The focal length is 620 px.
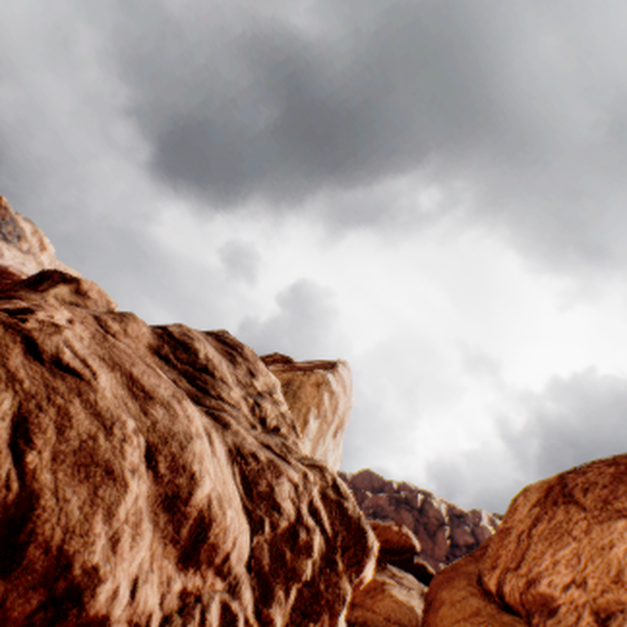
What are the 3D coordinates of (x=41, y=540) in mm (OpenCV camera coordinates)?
(-4621, 3804, 10218)

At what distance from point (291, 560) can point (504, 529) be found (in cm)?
2046

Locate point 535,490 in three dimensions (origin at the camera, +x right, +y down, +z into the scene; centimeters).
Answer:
(1098, 892, 3424)

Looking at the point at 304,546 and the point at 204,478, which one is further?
the point at 304,546

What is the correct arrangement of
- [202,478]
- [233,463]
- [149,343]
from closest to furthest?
[202,478] < [233,463] < [149,343]

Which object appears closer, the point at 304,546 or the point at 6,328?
the point at 6,328

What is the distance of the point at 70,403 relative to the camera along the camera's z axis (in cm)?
1240

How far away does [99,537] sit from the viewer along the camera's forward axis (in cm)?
1114

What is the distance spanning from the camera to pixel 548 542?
31.2 metres

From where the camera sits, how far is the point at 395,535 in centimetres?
4494

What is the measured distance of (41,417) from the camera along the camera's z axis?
38.0 ft

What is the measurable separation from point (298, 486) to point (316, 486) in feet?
2.64

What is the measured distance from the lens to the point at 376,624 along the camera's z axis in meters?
38.1

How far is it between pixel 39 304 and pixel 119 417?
3891 millimetres

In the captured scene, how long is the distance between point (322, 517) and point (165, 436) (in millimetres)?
6109

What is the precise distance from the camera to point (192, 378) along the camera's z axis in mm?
19067

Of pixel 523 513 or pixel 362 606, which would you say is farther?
pixel 362 606

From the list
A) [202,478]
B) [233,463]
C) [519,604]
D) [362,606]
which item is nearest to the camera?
[202,478]

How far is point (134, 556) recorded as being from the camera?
11882 millimetres

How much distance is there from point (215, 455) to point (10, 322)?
237 inches

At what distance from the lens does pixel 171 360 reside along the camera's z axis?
1917 centimetres

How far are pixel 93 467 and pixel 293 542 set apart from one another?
6.85m

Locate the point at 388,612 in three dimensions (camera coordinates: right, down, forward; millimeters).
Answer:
(3947, 17257, 38375)
